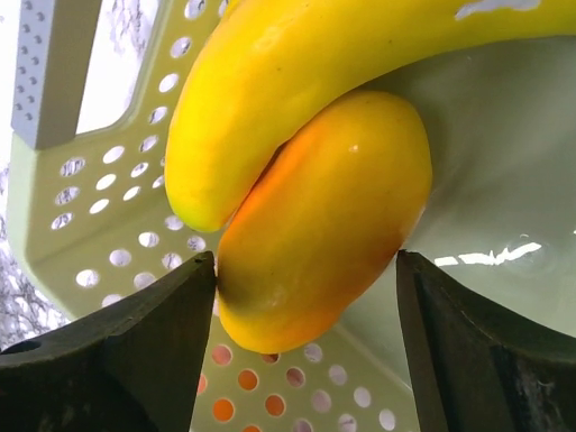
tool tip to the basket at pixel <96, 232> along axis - 3 centimetres
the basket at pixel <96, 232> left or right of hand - left
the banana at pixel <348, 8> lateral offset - right: 1 centimetre
